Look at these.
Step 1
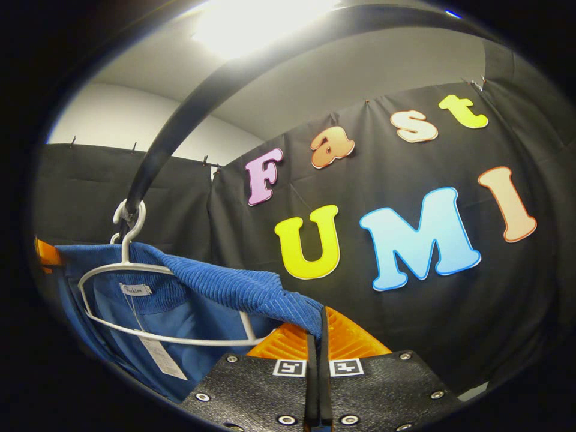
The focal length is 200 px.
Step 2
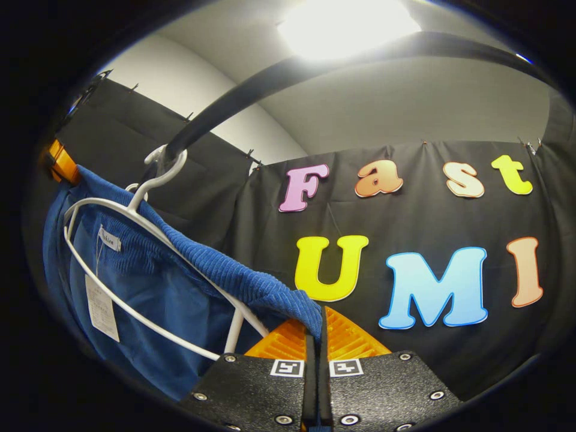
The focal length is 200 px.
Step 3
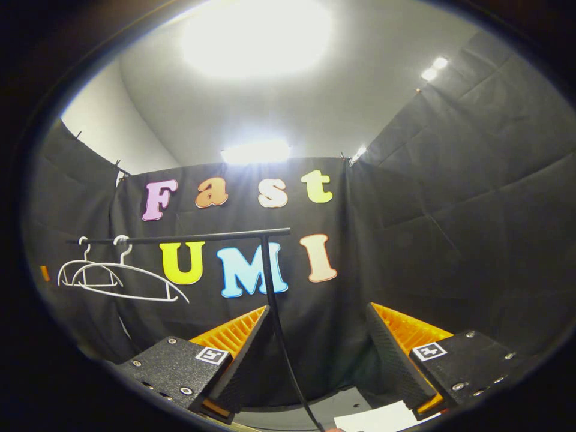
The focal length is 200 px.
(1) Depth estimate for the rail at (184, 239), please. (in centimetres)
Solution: 40.6 cm
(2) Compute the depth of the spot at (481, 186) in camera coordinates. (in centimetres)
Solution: 34.7 cm
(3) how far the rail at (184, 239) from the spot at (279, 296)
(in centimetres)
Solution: 68.5 cm
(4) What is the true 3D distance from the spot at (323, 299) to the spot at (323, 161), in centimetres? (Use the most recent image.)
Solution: 105.3 cm
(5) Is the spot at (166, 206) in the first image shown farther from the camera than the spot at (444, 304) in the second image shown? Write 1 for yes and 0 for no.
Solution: 1
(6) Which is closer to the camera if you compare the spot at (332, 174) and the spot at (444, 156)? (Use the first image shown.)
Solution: the spot at (444, 156)
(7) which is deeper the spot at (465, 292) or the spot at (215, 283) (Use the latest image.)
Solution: the spot at (215, 283)
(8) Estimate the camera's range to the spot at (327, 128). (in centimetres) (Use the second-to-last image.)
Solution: 234.5 cm
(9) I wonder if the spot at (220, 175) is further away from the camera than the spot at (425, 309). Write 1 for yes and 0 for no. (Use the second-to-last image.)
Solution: 1
